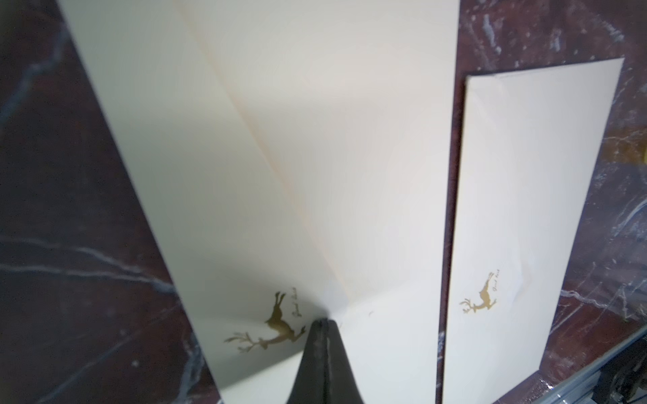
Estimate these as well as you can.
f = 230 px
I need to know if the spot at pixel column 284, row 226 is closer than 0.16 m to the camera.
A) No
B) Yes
B
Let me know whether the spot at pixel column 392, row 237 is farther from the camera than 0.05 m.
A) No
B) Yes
B
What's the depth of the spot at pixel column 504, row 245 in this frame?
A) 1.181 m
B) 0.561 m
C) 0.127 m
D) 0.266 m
C
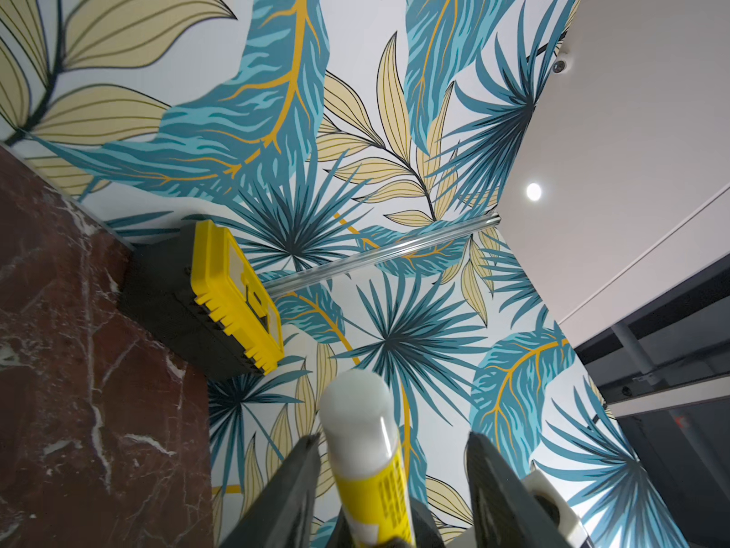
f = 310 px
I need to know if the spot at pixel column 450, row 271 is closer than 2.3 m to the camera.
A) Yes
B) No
A
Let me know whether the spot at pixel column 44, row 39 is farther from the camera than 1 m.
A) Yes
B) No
B
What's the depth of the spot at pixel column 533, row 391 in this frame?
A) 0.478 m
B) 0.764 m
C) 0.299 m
B
